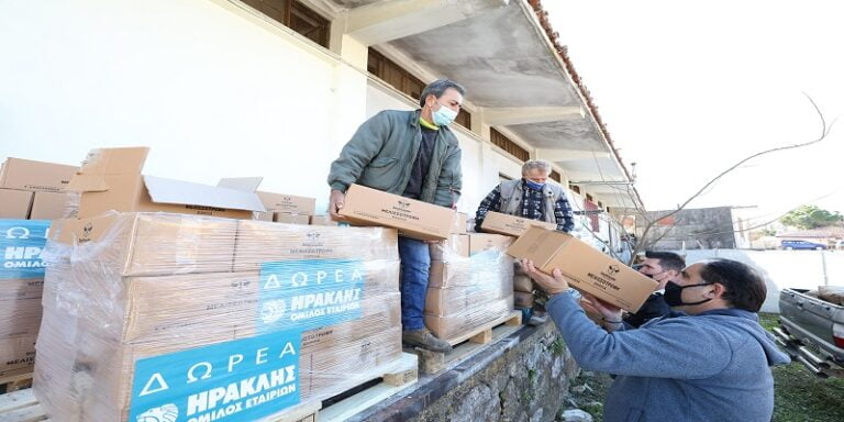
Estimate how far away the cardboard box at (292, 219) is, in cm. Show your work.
Endpoints: (273, 216), (310, 219)
True size ~ 28.9 cm
Apparent size = sqrt((310 - 273)**2 + (219 - 216)**2) = 37 px
Focal length ~ 370 px
Distance = focal length * true size / apparent size = 370 * 28.9 / 37 = 289.0 cm
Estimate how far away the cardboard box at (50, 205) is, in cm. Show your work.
Endpoints: (30, 206), (66, 206)
True size ~ 18.0 cm
Apparent size = 66 - 30 = 36 px
Distance = focal length * true size / apparent size = 370 * 18.0 / 36 = 185.0 cm
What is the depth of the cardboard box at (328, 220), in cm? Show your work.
Endpoints: (309, 222), (343, 223)
True size ~ 29.6 cm
Apparent size = sqrt((343 - 309)**2 + (223 - 222)**2) = 34 px
Distance = focal length * true size / apparent size = 370 * 29.6 / 34 = 322.1 cm
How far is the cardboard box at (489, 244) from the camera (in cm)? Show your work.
Endpoints: (469, 240), (513, 240)
True size ~ 32.6 cm
Apparent size = 513 - 469 = 44 px
Distance = focal length * true size / apparent size = 370 * 32.6 / 44 = 274.1 cm
